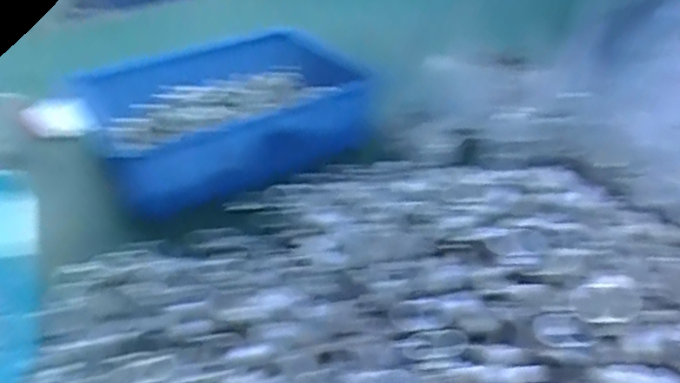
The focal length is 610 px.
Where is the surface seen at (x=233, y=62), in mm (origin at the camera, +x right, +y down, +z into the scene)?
(-134, -163, 764)

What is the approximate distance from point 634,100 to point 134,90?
0.551 m

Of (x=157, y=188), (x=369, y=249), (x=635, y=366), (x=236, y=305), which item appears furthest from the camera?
(x=157, y=188)

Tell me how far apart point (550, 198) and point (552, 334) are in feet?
0.378

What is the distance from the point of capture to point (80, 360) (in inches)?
16.42

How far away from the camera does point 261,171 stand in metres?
0.632

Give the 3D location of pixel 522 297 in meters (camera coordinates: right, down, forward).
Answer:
(0.126, 0.073, 0.419)

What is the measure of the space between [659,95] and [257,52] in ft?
1.524

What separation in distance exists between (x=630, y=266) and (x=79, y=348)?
1.274ft

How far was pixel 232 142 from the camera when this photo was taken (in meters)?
0.612

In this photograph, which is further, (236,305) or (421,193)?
(421,193)

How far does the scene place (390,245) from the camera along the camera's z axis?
18.74 inches

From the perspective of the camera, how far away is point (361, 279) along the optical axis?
45.7 centimetres

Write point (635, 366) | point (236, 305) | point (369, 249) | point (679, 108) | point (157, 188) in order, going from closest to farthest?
point (635, 366) → point (236, 305) → point (369, 249) → point (679, 108) → point (157, 188)

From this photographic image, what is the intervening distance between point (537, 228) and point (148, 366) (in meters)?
0.295

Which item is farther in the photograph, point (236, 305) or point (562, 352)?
point (236, 305)

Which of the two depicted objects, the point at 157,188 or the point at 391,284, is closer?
the point at 391,284

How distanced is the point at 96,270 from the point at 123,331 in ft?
0.289

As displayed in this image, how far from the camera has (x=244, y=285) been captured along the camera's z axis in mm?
461

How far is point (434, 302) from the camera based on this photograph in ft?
1.459

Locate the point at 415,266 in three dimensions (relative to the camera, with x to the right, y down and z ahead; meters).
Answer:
(0.057, 0.057, 0.462)

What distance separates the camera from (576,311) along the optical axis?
40.1 centimetres

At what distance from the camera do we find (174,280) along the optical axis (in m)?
0.470
